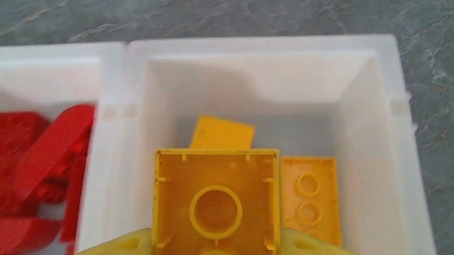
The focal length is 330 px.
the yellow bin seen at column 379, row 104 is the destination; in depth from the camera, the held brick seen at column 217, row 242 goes farther
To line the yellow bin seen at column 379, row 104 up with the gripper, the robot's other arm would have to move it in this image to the left.
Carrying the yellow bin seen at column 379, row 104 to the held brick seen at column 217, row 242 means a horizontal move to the left in the frame.
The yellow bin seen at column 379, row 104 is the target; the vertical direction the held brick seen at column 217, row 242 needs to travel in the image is up.
